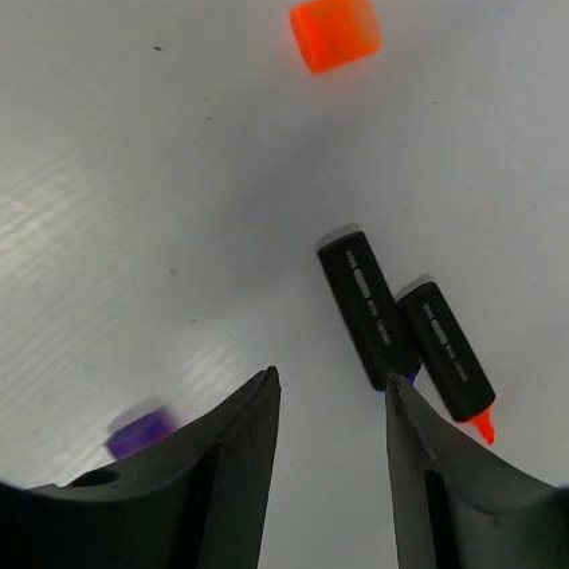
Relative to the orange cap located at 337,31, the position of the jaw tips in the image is lower.
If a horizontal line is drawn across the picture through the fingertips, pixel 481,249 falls above it.
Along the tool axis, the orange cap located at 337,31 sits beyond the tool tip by 0.146 m.
